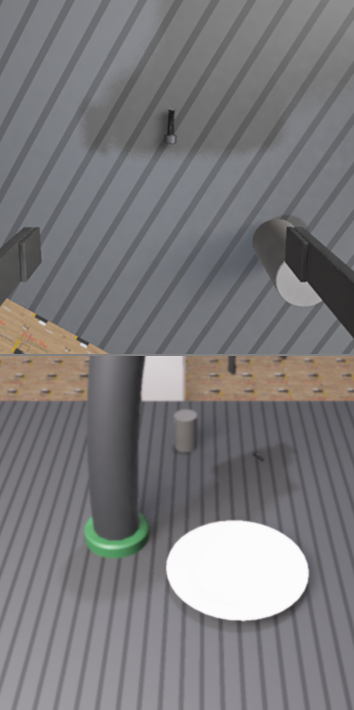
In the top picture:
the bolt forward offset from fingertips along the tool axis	5.6 inches.
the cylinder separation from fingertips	5.2 inches.
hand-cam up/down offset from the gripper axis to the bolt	Up: 1.3 inches.
